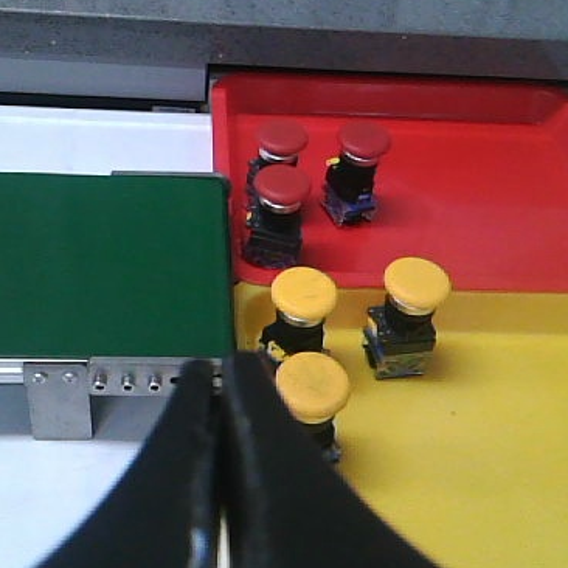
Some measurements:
is the yellow tray at pixel (548, 464) down or up from the red button at pixel (281, 185) in the frame down
Up or down in the image: which way must the red tray at pixel (503, 187) move to reach the yellow button at pixel (312, 380)? down
Seen from the wrist camera, is moving the yellow button at pixel (312, 380) toward the yellow tray at pixel (548, 464) a move to the right or to the left? right
Is the red button at pixel (281, 185) over 0.6in wide? Answer yes or no. Yes.
To get the red tray at pixel (503, 187) to the horizontal middle of the wrist-camera image, which way does it need to be moved sideways? left
in this photo, which way does the red button at pixel (281, 185) have to slide to end up at the yellow tray at pixel (548, 464): right or left? right
When the yellow button at pixel (312, 380) is moved over to the red tray at pixel (503, 187), does it end up farther from the camera or closer to it? farther
